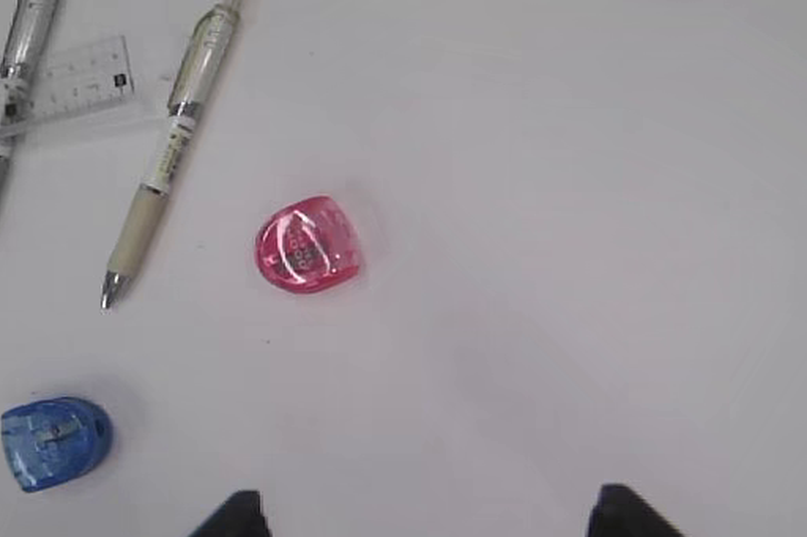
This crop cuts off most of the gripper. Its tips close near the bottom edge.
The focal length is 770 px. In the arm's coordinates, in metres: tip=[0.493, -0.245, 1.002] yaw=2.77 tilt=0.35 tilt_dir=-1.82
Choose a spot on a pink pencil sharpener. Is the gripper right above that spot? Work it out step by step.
Pink pencil sharpener: at (306, 248)
Where the gripper would land: (434, 366)
Offset right in the image ≈ -0.053 m
Offset up in the image ≈ 0.051 m
Image right, in the arm's axes = (cos(yaw), sin(yaw)) = (cos(2.77), sin(2.77)) = (-0.932, 0.363)
Image up, in the arm's axes = (-sin(yaw), cos(yaw)) = (-0.363, -0.932)
Move = offset right × image right + offset up × image up = -0.053 × (-0.932, 0.363) + 0.051 × (-0.363, -0.932) = (0.031, -0.067) m
New position = tip + move = (0.493, -0.245) + (0.031, -0.067) = (0.524, -0.312) m
Distance to move = √(0.031² + (-0.067)²) = 0.074 m
Lined up (within 0.02 m)? 0.074 ≥ 0.02, so no
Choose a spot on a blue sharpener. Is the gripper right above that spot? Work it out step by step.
Blue sharpener: at (57, 440)
Where the gripper would land: (434, 366)
Offset right in the image ≈ -0.156 m
Offset up in the image ≈ -0.029 m
Image right, in the arm's axes = (cos(yaw), sin(yaw)) = (cos(2.77), sin(2.77)) = (-0.932, 0.363)
Image up, in the arm's axes = (-sin(yaw), cos(yaw)) = (-0.363, -0.932)
Move = offset right × image right + offset up × image up = -0.156 × (-0.932, 0.363) + (-0.029) × (-0.363, -0.932) = (0.156, -0.030) m
New position = tip + move = (0.493, -0.245) + (0.156, -0.030) = (0.649, -0.275) m
Distance to move = √(0.156² + (-0.030)²) = 0.159 m
Lined up (within 0.02 m)? 0.159 ≥ 0.02, so no
